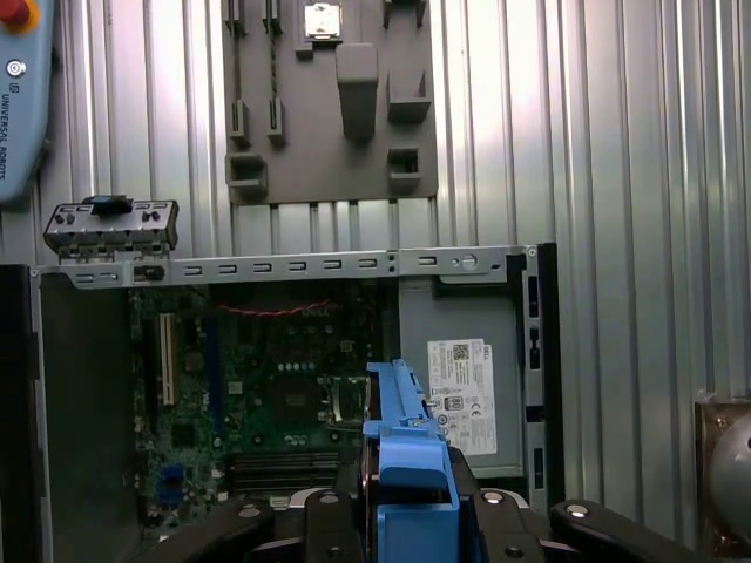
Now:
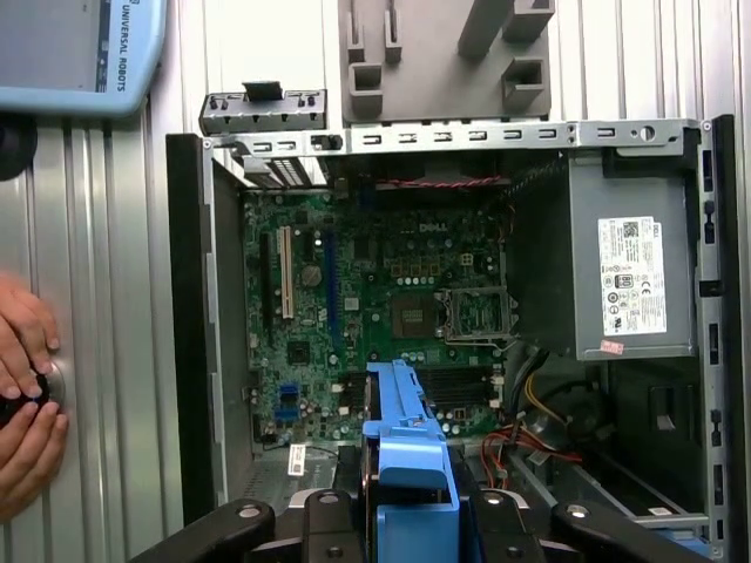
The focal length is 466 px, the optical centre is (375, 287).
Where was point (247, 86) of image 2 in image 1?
[93, 202]
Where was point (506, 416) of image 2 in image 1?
hidden
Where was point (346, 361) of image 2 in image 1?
[230, 444]
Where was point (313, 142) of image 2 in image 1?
[136, 273]
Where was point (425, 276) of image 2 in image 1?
[306, 361]
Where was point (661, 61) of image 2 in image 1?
[550, 141]
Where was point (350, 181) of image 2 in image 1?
hidden
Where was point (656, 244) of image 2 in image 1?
[486, 366]
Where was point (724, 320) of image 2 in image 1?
[548, 446]
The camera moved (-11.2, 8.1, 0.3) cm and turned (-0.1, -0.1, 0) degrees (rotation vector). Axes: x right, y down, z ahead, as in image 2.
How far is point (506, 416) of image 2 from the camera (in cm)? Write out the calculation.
Match in image 1: hidden, so can't triangulate
Depth by eye ≈ 44.0 cm
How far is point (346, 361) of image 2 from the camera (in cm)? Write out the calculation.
Match in image 1: (230, 444)
Lens distortion: small
Without the rotation = (230, 444) rotated by (0.1, 0.1, 0) degrees = (231, 443)
Shift in x = 231 − 346 = -115 px
Pixels from centre = 231 − 375 = -144 px
Depth = (focal length × move right − pixels from centre × move ahead) ÷ shift = (466 × (-11.2) − (-144) × 0.3) ÷ (-115) = (-5219.2 − (-43.2)) ÷ (-115) = -5176 ÷ (-115) = 45.0 cm
